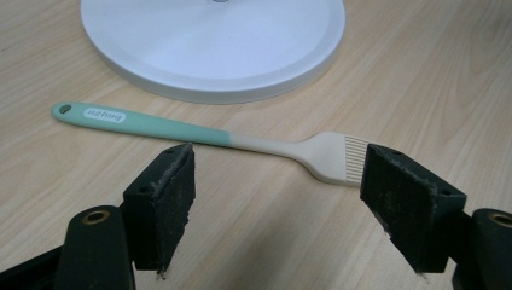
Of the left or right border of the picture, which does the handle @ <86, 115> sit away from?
Right.
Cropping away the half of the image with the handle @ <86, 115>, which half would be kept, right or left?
Right.
